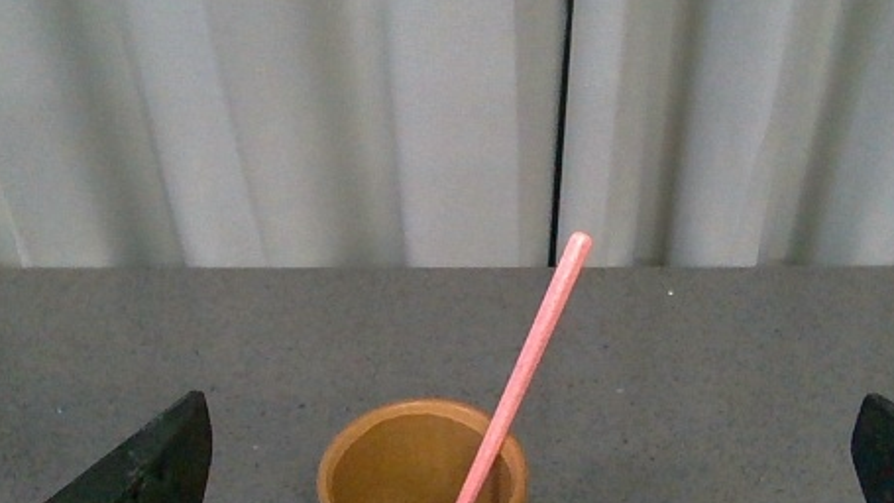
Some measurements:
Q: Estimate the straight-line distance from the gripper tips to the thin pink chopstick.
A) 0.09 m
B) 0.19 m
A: B) 0.19 m
